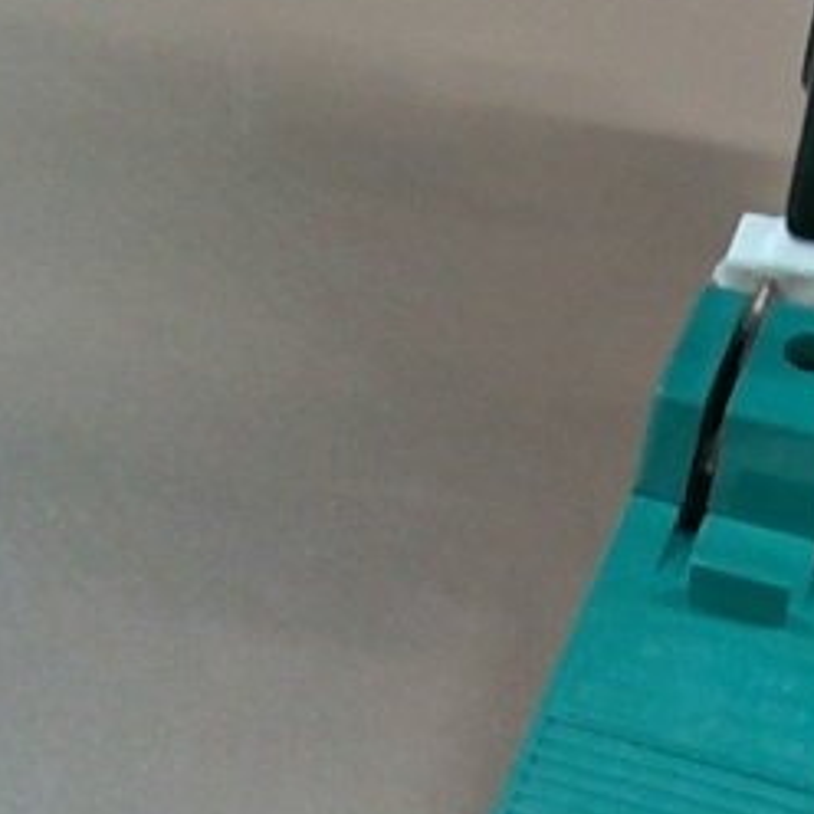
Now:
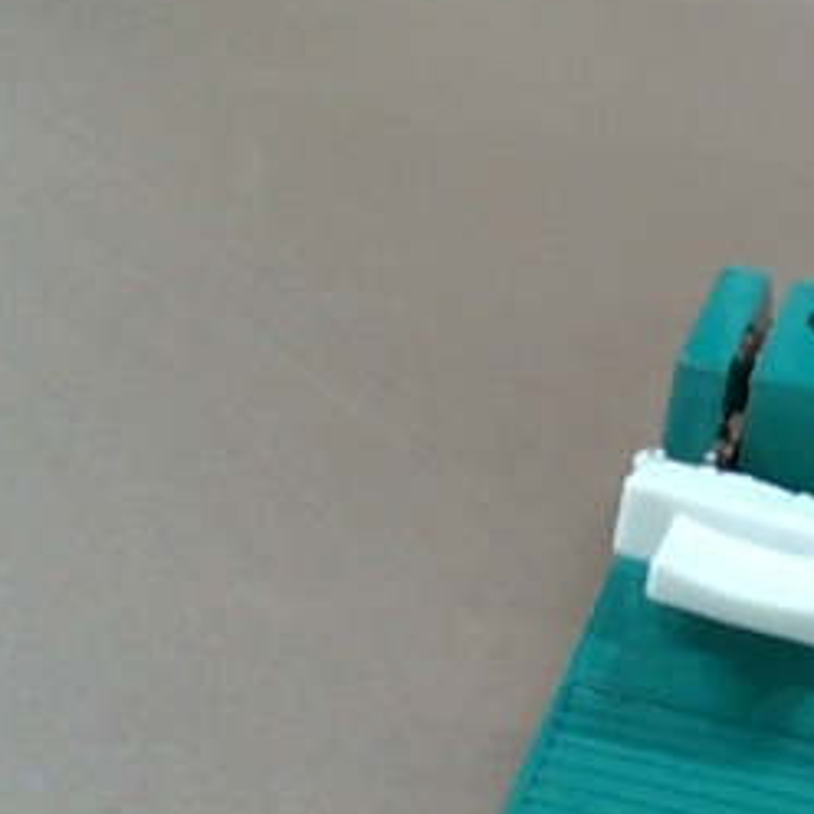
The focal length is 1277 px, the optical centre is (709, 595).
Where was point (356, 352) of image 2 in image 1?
[348, 316]
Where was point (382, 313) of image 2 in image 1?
[374, 272]
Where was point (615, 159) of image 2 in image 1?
[611, 97]
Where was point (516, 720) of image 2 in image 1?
[498, 716]
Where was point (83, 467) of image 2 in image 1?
[83, 438]
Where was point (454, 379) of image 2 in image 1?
[444, 348]
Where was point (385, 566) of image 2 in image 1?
[375, 552]
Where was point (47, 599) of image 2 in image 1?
[53, 580]
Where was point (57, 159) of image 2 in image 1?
[46, 83]
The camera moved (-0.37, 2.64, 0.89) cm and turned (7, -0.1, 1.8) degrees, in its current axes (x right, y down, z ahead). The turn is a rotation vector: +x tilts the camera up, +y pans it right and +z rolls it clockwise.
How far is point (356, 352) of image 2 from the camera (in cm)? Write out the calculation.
Same point in image 1: (348, 316)
Lens distortion: small
Without the rotation = (348, 316) rotated by (-7, 0.1, -1.8) degrees = (351, 487)
Parallax in y = 487 - 352 = 135 px
Pixels from centre = 487 - 595 = -108 px
Depth = (focal length × move down - pixels from centre × move ahead) / parallax = (1277 × 2.64 - (-108) × 0.89) / 135 = (3371.28 - (-96.12)) / 135 = 3467.4 / 135 = 25.7 cm
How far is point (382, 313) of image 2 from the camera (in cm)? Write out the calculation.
Same point in image 1: (374, 272)
Lens distortion: small
Without the rotation = (374, 272) rotated by (-7, 0.1, -1.8) degrees = (377, 444)
Parallax in y = 444 - 313 = 131 px
Pixels from centre = 444 - 595 = -151 px
Depth = (focal length × move down - pixels from centre × move ahead) / parallax = (1277 × 2.64 - (-151) × 0.89) / 131 = (3371.28 - (-134.39)) / 131 = 3505.67 / 131 = 26.8 cm
